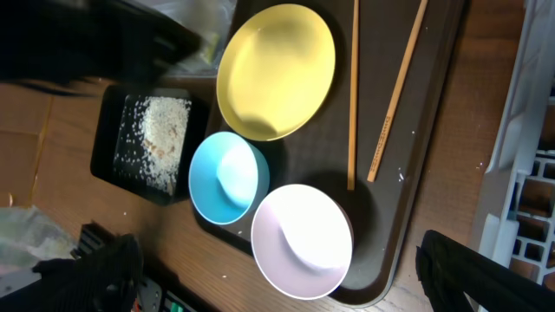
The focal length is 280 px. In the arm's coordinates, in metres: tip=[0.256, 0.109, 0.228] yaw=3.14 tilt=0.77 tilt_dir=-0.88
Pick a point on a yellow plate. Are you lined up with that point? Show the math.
Yellow plate: pixel (277, 71)
Where the gripper would land if it went straight down: (394, 215)
Error right in the picture ≈ -0.140 m
Error up in the picture ≈ 0.187 m
Picture right, in the arm's axes = (cos(yaw), sin(yaw)) = (cos(3.14), sin(3.14)) = (-1.000, 0.002)
Picture up, in the arm's axes = (-sin(yaw), cos(yaw)) = (-0.002, -1.000)
Move = error right * picture right + error up * picture up = -0.140 * (-1.000, 0.002) + 0.187 * (-0.002, -1.000) = (0.140, -0.187) m
Goal = tip + move = (0.256, 0.109) + (0.140, -0.187) = (0.396, -0.078) m
Length of the move = sqrt(0.140^2 + (-0.187)^2) = 0.234 m
Lined up (within 0.02 m)? 0.234 >= 0.02, so no
